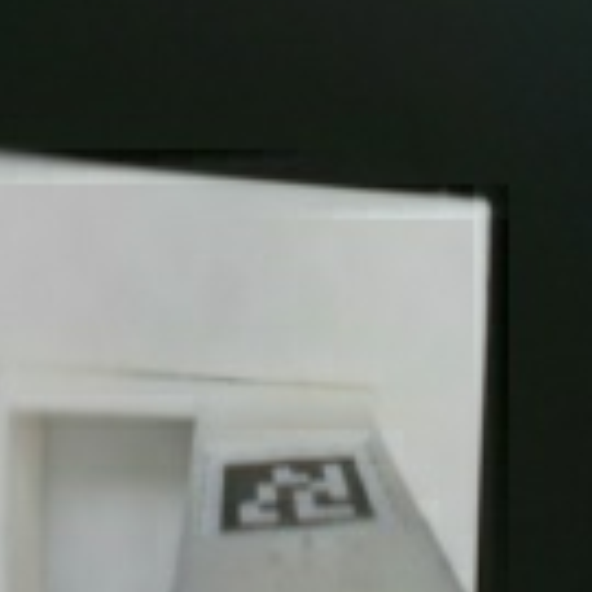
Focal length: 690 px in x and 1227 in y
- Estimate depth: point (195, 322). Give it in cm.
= 13.3
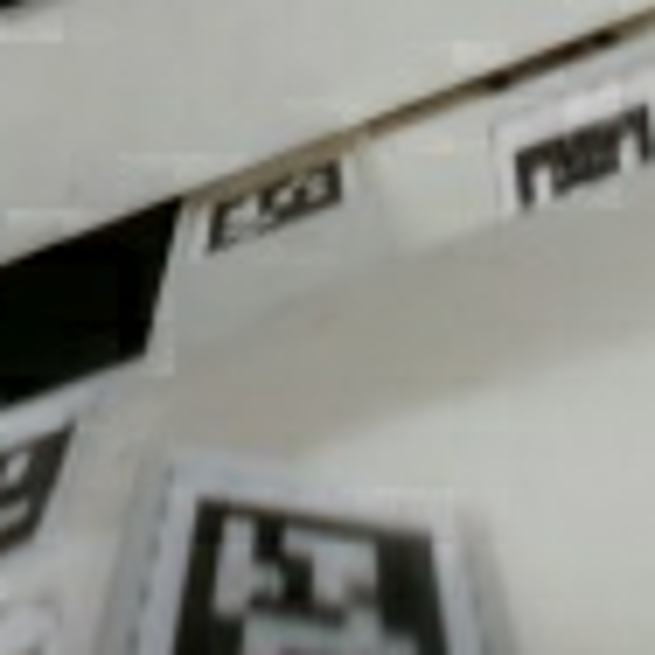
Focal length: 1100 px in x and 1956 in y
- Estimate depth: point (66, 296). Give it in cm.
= 19.5
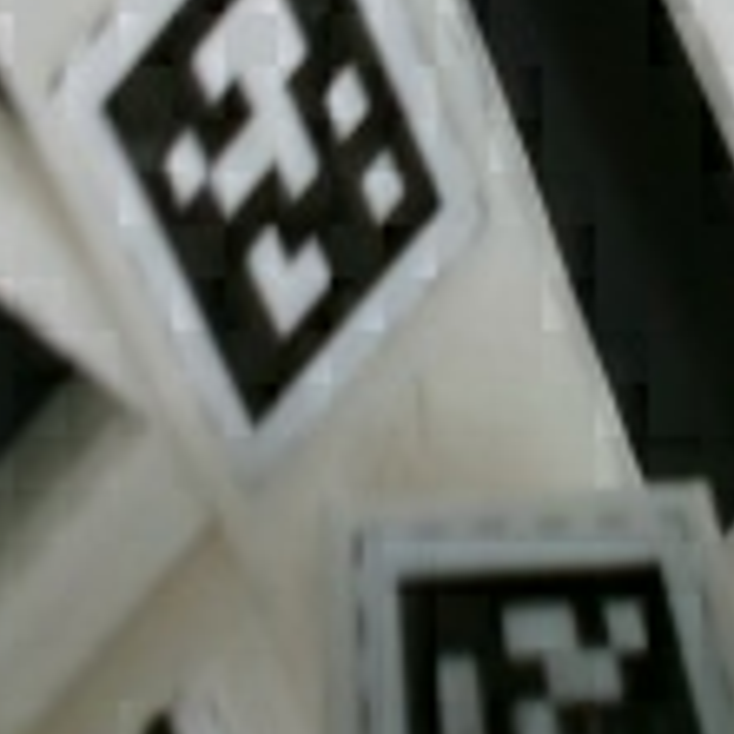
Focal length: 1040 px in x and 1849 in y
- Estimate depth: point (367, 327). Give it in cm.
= 12.9
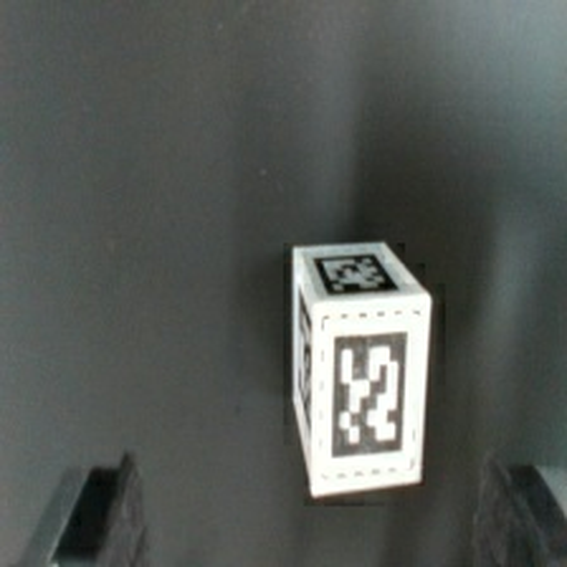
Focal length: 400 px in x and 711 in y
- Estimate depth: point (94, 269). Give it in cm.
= 12.0
